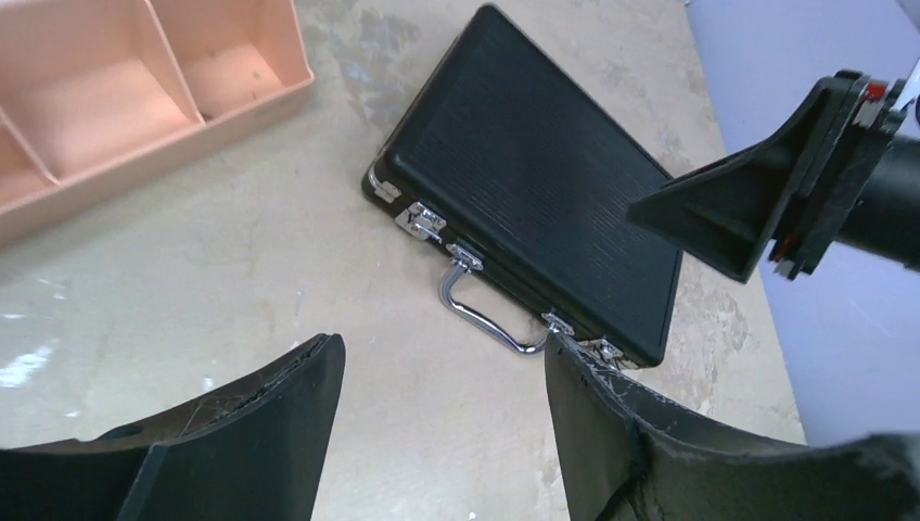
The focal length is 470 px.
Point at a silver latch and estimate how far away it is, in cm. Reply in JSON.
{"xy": [420, 221], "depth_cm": 34.1}
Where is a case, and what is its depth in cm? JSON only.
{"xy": [509, 173], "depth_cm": 36.5}
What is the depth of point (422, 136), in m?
0.330
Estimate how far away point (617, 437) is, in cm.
7.7
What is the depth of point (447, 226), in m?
0.346
